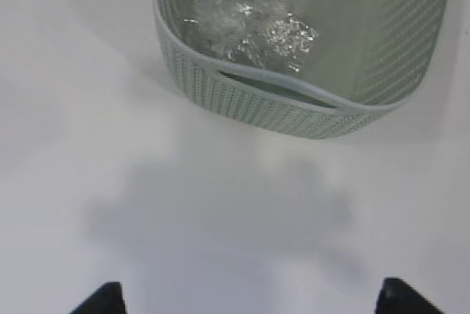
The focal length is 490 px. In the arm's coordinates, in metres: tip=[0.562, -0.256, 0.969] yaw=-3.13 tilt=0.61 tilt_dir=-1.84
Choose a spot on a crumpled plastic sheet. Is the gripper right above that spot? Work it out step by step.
Crumpled plastic sheet: pixel (247, 25)
Where the gripper would land: (189, 279)
Gap right in the picture ≈ 0.035 m
Gap up in the picture ≈ 0.160 m
Picture right, in the arm's axes = (cos(yaw), sin(yaw)) = (cos(-3.13), sin(-3.13)) = (-1.000, -0.012)
Picture up, in the arm's axes = (-sin(yaw), cos(yaw)) = (0.012, -1.000)
Move = gap right · picture right + gap up · picture up = 0.035 · (-1.000, -0.012) + 0.160 · (0.012, -1.000) = (-0.033, -0.160) m
Target = tip + move = (0.562, -0.256) + (-0.033, -0.160) = (0.529, -0.416) m
Length of the move = √((-0.033)² + (-0.160)²) = 0.163 m
Lined up (within 0.02 m)? 0.163 ≥ 0.02, so no
